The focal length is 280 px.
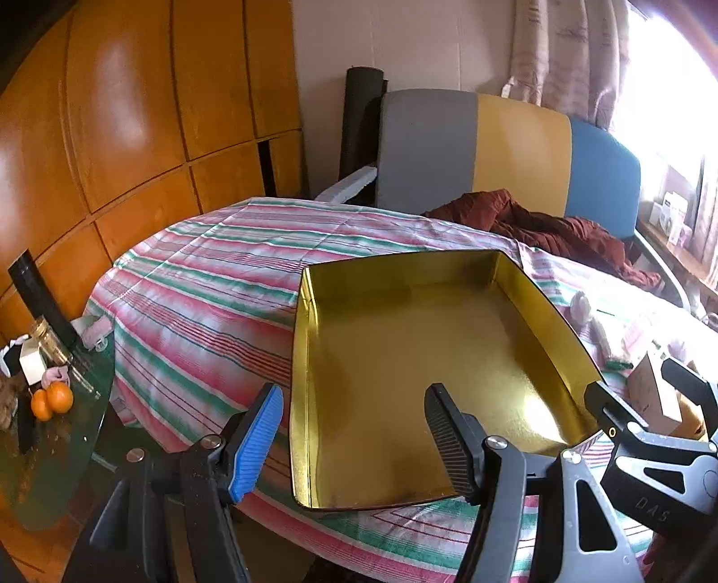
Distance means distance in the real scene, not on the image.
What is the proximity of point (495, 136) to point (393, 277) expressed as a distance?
83.9 centimetres

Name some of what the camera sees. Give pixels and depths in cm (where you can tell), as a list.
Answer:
- empty gold metal tin (404, 358): 28.2 cm
- glass side table (49, 425)

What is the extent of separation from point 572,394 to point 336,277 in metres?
0.316

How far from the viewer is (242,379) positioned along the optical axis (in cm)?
27.2

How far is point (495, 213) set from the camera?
569 mm

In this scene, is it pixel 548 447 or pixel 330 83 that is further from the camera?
pixel 330 83

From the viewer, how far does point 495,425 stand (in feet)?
0.703

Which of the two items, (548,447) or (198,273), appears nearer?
(548,447)

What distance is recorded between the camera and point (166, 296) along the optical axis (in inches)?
15.81

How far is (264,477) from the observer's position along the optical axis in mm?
195

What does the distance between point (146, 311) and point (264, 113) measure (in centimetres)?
103.2

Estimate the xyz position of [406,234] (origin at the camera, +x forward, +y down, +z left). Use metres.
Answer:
(0.485, -0.144, -0.098)

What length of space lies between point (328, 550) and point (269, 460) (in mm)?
94

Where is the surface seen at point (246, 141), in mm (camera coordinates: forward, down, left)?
(906, -703, 433)

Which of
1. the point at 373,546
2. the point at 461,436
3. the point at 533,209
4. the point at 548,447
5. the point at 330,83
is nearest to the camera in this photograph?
the point at 461,436

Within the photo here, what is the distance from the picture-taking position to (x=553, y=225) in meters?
0.515

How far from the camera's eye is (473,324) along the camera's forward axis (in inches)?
12.21

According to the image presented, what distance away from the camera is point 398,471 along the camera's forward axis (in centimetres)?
19.4
